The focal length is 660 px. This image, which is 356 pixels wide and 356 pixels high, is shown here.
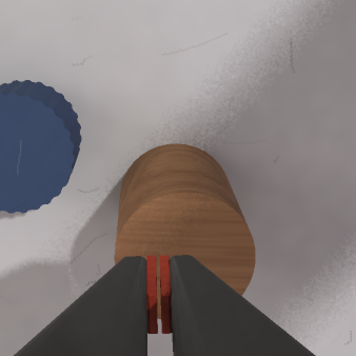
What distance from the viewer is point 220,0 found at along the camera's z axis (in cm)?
20.2

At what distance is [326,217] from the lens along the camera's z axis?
0.225 meters

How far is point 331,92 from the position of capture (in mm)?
212

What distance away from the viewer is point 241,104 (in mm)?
212

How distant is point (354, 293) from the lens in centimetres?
23.4

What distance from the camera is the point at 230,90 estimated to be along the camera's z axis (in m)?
0.210

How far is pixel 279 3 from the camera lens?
0.666ft

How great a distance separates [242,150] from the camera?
8.52 inches

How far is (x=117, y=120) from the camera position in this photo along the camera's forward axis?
211 mm
